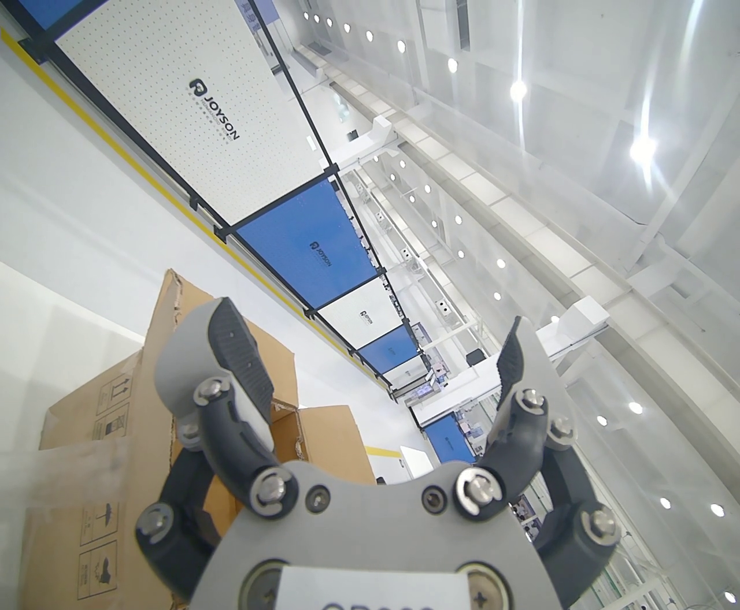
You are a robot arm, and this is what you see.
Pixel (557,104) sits 4.398 m from the camera.
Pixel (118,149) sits 1.582 m from the camera.
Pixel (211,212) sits 2.173 m from the camera.
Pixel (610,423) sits 5.923 m from the camera.
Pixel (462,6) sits 4.599 m from the camera.
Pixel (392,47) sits 6.660 m from the camera.
